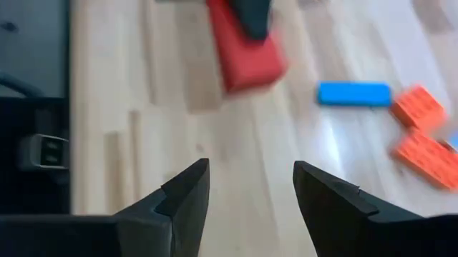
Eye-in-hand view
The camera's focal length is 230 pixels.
[request] Would turning the camera right reduce the error in centring the orange studded cube at <417, 110>?
[reply] yes
[request] Suppose the picture is shown in a mirror. Does the blue long block at <360, 93> then appear on the left?
[reply] yes
[request] If the orange studded cube at <417, 110> were pushed sideways toward the image's nearest edge, would it go left or right?
[reply] right
